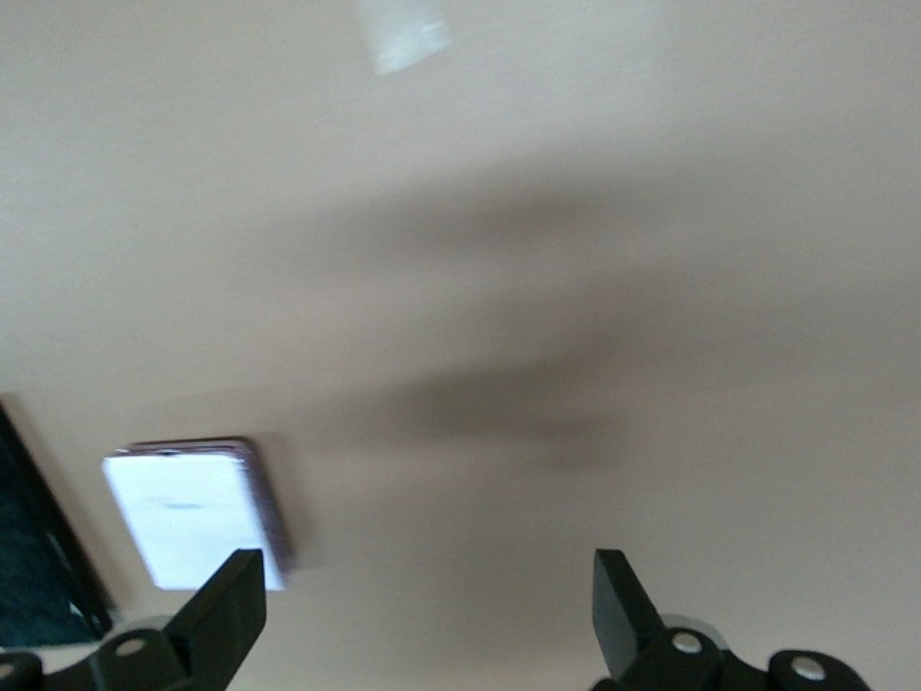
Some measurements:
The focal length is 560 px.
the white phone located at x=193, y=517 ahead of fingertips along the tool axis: 11 cm
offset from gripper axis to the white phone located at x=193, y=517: Left by 13 cm, then down by 3 cm
